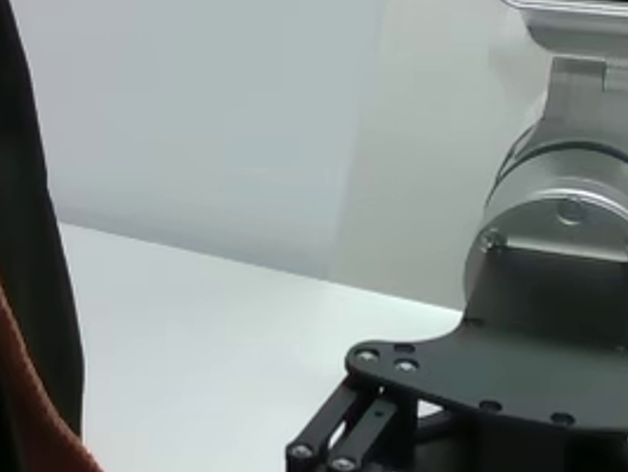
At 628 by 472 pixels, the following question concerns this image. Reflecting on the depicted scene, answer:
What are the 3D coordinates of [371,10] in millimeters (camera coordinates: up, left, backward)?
(131, -33, -835)

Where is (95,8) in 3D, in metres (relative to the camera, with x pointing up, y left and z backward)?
(0.134, 0.128, -0.833)

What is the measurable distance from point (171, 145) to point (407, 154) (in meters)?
1.038

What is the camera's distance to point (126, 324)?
2.318 ft

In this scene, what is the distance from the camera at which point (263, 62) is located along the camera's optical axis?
0.843m

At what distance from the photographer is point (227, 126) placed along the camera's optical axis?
853mm

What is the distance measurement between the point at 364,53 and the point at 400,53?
3.310 ft

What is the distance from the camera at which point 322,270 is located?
88.7 cm

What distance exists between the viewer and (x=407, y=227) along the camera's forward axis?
6.237ft

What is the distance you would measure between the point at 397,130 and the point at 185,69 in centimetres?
103.9

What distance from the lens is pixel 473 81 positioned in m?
1.848

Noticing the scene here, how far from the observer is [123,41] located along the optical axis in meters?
0.838

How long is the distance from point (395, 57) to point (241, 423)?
1.273 m

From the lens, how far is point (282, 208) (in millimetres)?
868

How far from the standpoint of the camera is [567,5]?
48.7 cm

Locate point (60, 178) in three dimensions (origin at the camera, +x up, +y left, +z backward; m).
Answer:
(0.035, 0.153, -0.861)

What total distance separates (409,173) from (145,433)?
1.322 m

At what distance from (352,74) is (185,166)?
114mm
